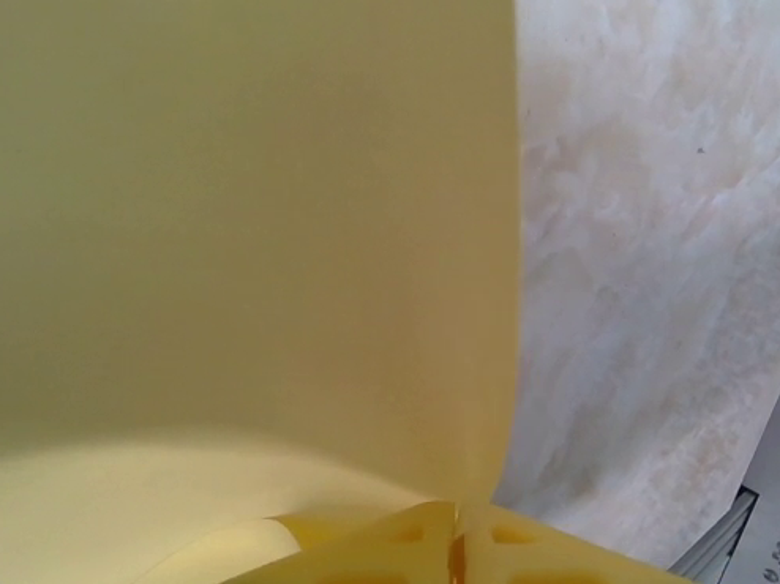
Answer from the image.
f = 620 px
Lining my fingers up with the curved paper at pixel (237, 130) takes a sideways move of 0.03 metres left.
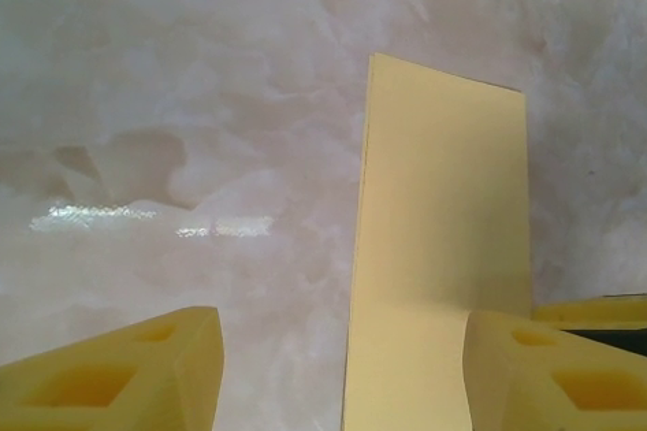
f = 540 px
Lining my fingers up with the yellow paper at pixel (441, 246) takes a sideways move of 0.04 metres right.
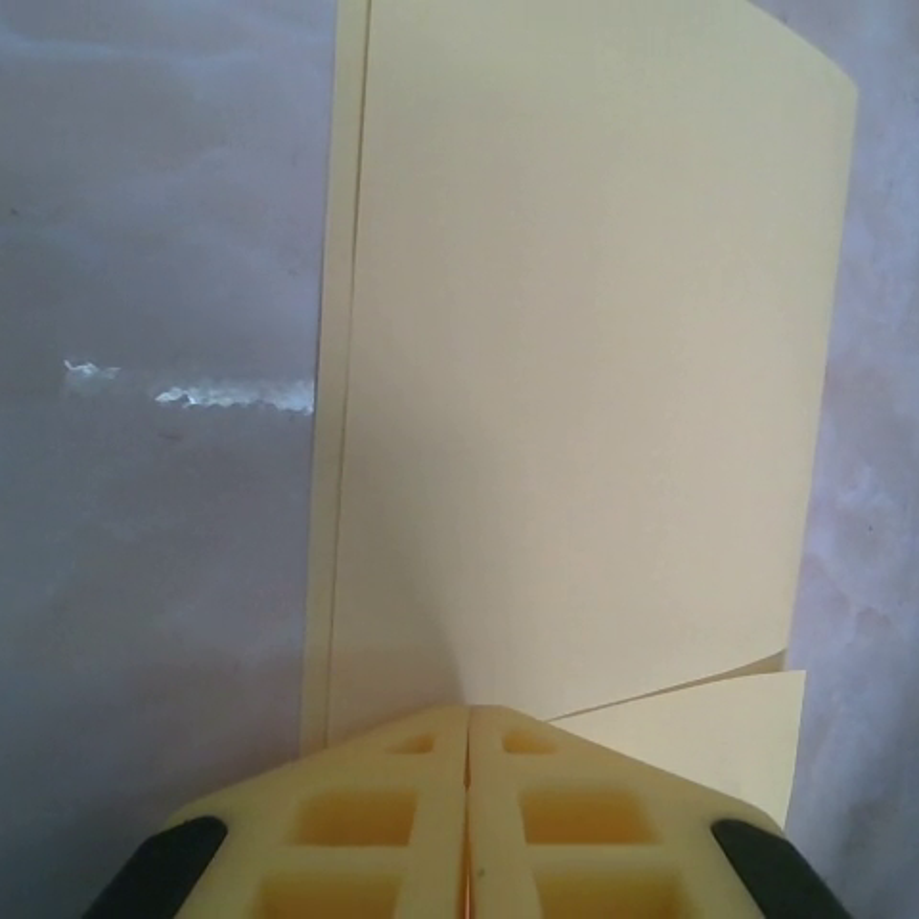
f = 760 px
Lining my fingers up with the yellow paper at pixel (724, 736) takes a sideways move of 0.05 metres right.
